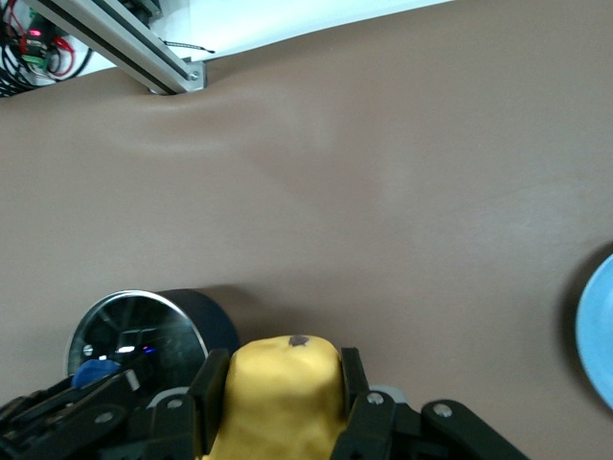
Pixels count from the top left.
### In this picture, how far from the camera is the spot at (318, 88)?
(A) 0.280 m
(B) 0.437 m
B

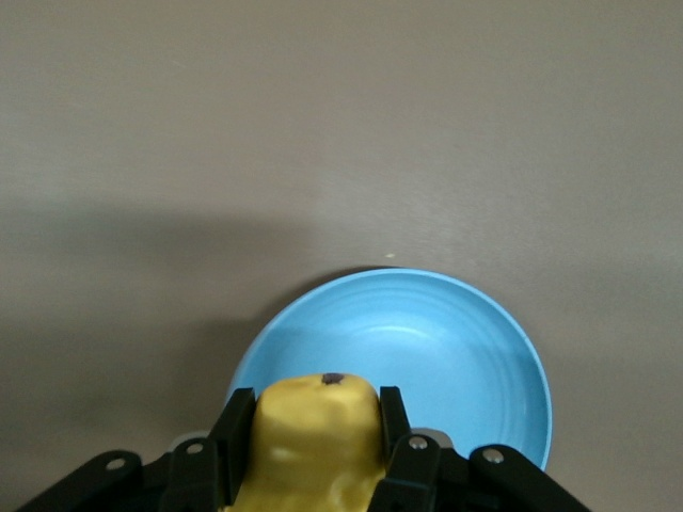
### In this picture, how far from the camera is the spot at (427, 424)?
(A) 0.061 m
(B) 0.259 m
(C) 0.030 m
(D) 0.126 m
B

